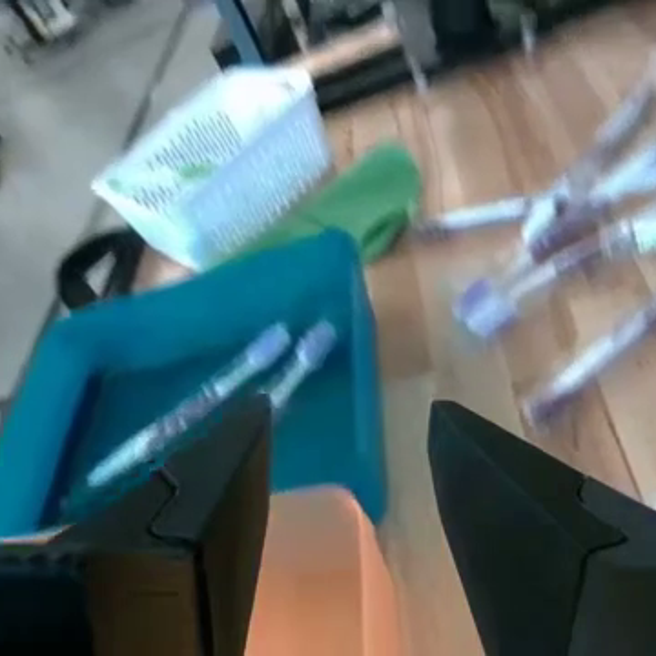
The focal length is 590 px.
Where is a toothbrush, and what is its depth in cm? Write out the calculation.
Position in the image: (256, 358)
Edge pixels: (95, 485), (287, 332)
Span in pixels = sqrt((287 - 95)^2 + (485 - 332)^2) = 246 px
True span: about 17.1 cm
Distance from the camera = focal length * true span / span in pixels = 590 * 17.1 / 246 = 41.0 cm
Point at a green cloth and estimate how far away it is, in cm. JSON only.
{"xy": [365, 203], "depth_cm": 49.4}
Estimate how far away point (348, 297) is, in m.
0.413
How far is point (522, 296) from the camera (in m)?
0.375
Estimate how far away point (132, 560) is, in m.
0.041
